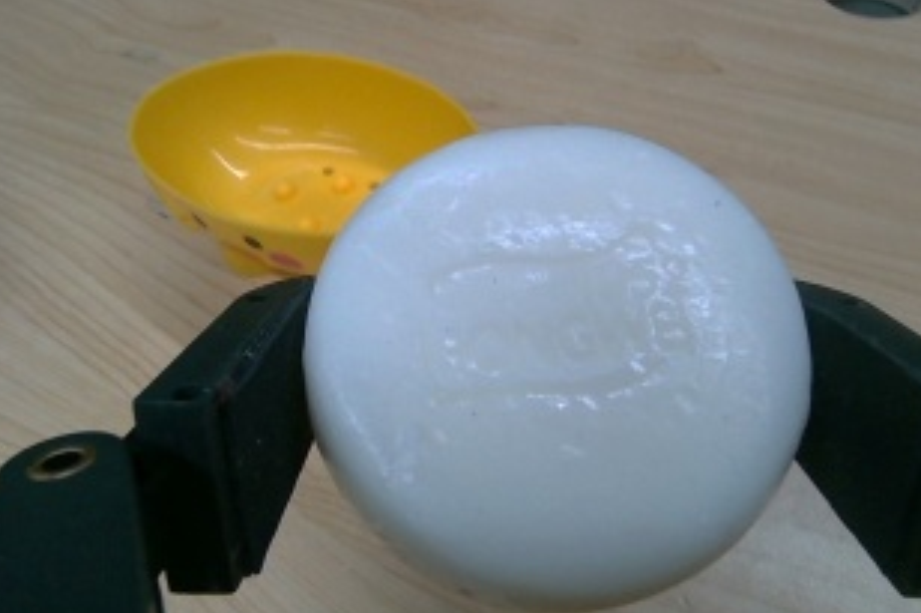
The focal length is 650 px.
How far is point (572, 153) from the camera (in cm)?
8.5
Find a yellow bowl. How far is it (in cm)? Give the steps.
Pixel: (273, 133)
Edge pixels: (184, 224), (366, 63)
Apparent size = sqrt((366 - 184)^2 + (224 - 63)^2) = 243 px
Physical size ≈ 7.9 cm
Depth = focal length * physical size / apparent size = 650 * 7.9 / 243 = 21.1 cm
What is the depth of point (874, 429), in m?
0.08
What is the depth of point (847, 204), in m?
0.23
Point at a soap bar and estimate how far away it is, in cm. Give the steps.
Pixel: (557, 360)
Edge pixels: (306, 367), (808, 367)
Apparent size = 808 - 306 = 502 px
Physical size ≈ 6.2 cm
Depth = focal length * physical size / apparent size = 650 * 6.2 / 502 = 8.0 cm
